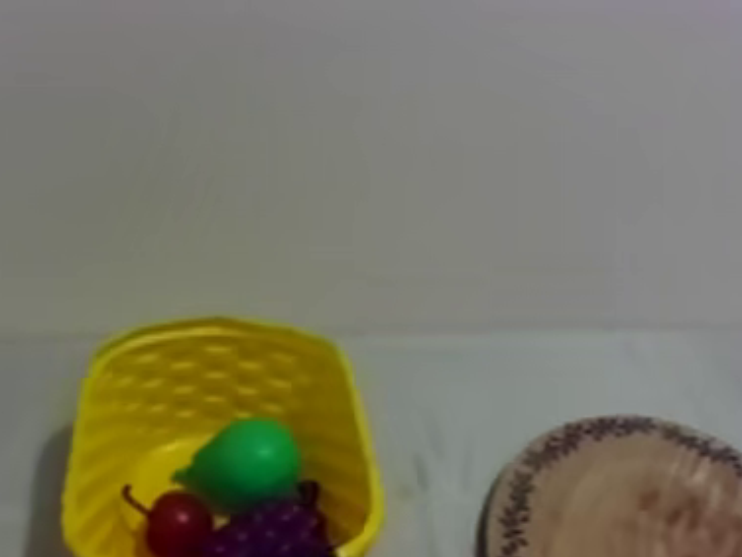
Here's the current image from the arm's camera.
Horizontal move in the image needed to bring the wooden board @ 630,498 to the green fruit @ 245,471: left.
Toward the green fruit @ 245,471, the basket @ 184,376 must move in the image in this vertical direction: down.
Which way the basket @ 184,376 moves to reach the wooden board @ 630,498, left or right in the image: right.
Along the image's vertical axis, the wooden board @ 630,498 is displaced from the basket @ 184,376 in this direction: down.
